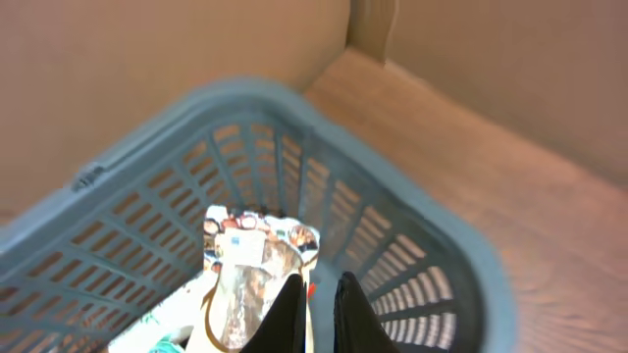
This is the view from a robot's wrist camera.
Does the packet seen at (240, 294) sit beyond the 580 millimeters mark from the camera?
Answer:
no
Does the point at (147, 255) sit beyond the 150 millimeters mark from the camera?
Answer:
yes
Does the basket seen at (412, 245) sit beyond the 200 millimeters mark from the camera?
Answer:
yes
Does the point at (468, 318) sit beyond the 500 millimeters mark from the camera?
Answer:
no
Does the point at (205, 147) sit beyond the 500 millimeters mark from the camera?
Answer:
no
